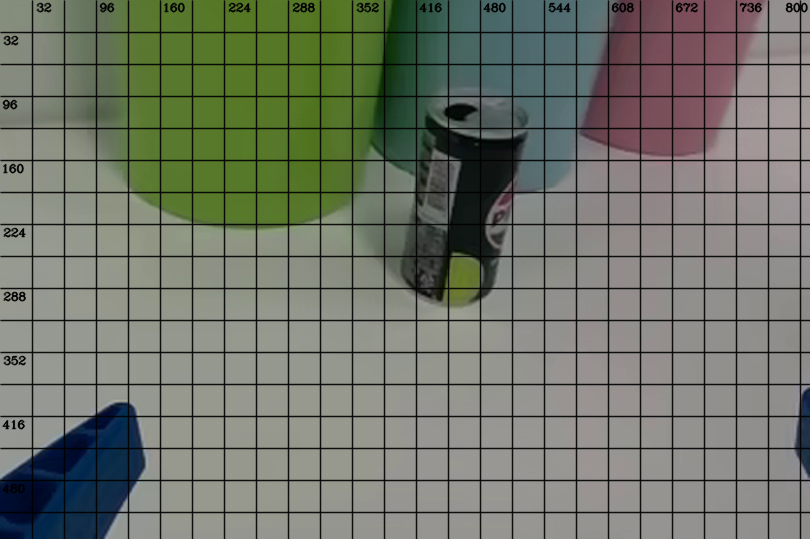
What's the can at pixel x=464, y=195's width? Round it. 5 cm
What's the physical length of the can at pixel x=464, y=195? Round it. 11 cm
